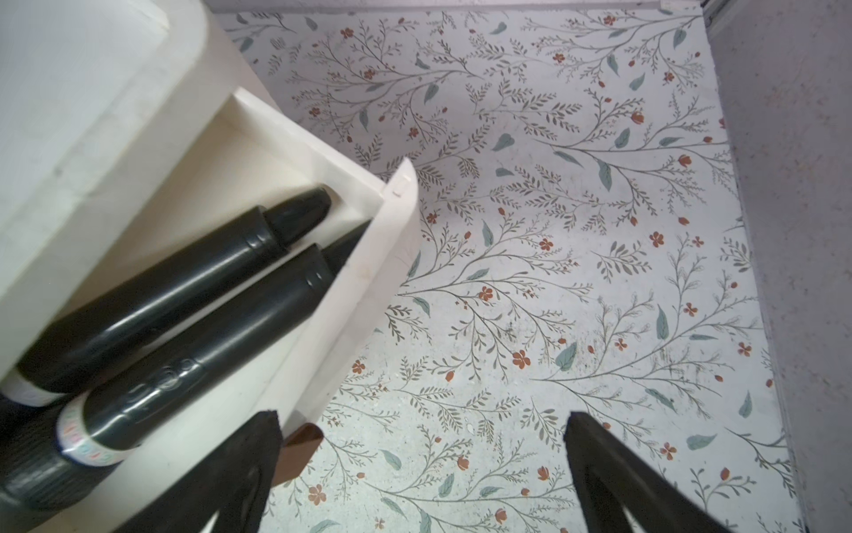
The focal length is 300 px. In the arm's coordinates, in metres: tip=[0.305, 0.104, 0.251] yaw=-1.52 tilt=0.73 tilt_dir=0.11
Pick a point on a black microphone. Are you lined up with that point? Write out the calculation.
Black microphone: at (99, 334)
Where the gripper would land if it went straight down: (436, 371)
Error right in the picture ≈ -0.170 m
Error up in the picture ≈ 0.030 m
Picture right, in the arm's axes = (cos(yaw), sin(yaw)) = (cos(-1.52), sin(-1.52)) = (0.051, -0.999)
Picture up, in the arm's axes = (-sin(yaw), cos(yaw)) = (0.999, 0.051)
Move = error right × picture right + error up × picture up = -0.170 × (0.051, -0.999) + 0.030 × (0.999, 0.051) = (0.021, 0.171) m
Goal = tip + move = (0.305, 0.104) + (0.021, 0.171) = (0.326, 0.275) m
Length of the move = √(0.021² + 0.171²) = 0.172 m
Lined up (within 0.02 m)? 0.172 ≥ 0.02, so no
